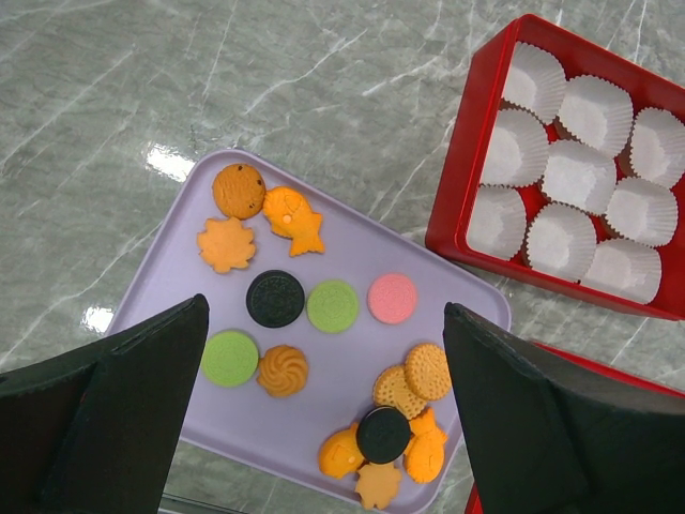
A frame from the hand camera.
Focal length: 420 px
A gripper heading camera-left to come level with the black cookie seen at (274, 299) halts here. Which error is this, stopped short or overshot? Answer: stopped short
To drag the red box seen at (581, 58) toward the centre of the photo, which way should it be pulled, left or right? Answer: left
